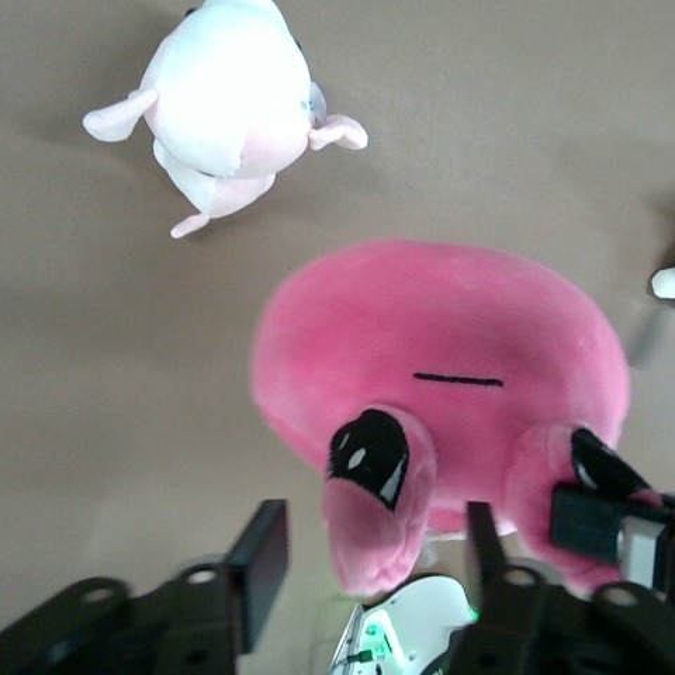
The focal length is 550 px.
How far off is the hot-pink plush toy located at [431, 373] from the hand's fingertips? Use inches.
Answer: Around 3.7 inches
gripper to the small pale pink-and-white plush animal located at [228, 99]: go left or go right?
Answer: Left
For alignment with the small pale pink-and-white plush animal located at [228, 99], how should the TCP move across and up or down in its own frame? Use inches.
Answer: Left 3.6 inches; up 7.4 inches
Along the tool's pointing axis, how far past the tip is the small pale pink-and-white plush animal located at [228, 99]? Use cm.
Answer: Around 16.0 centimeters
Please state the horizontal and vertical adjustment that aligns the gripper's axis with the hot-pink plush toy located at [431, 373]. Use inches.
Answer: Right 0.8 inches; up 1.6 inches
